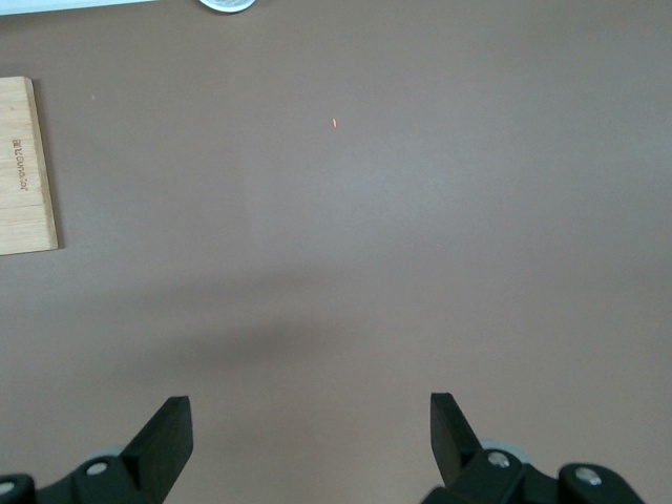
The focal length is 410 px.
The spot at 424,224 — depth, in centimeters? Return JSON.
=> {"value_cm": 58.5}
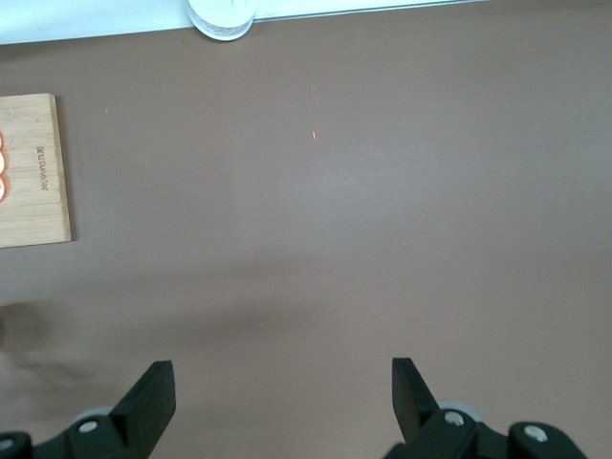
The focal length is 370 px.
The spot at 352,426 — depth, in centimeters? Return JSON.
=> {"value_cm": 61.6}
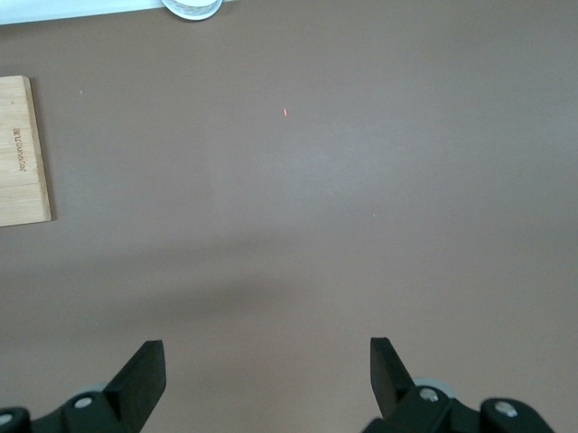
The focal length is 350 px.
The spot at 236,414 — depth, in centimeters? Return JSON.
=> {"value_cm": 60.7}
